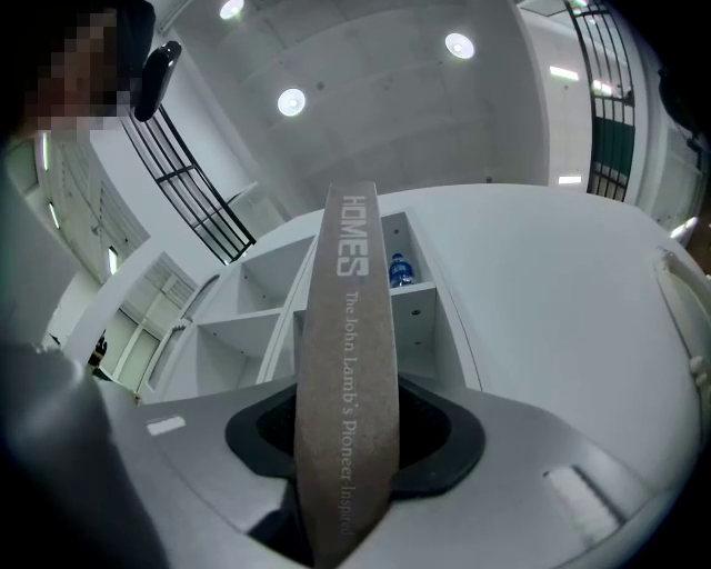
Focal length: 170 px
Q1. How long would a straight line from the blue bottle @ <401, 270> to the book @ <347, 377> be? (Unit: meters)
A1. 0.39 meters

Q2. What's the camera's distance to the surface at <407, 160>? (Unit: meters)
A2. 2.98 meters

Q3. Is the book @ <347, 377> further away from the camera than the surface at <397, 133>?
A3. no

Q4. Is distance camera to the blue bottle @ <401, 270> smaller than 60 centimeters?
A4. yes

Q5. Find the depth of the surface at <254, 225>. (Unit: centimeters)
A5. 330 centimeters

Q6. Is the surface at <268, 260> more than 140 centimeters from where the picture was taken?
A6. no

